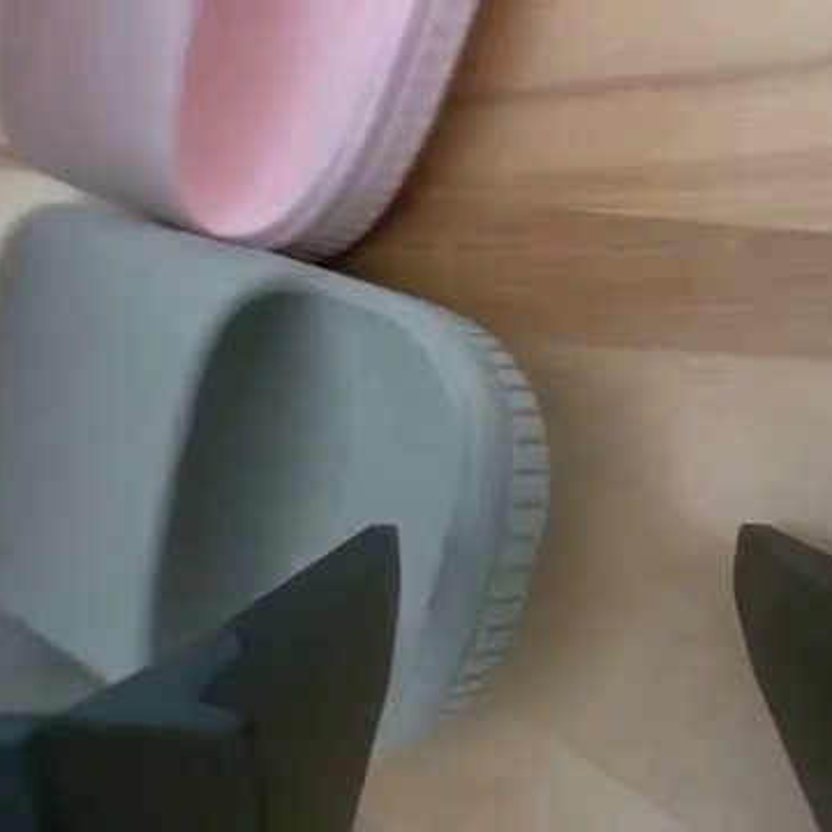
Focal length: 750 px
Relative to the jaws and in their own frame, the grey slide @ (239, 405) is 2.5 inches left, 0.2 inches up and 1.8 inches forward.
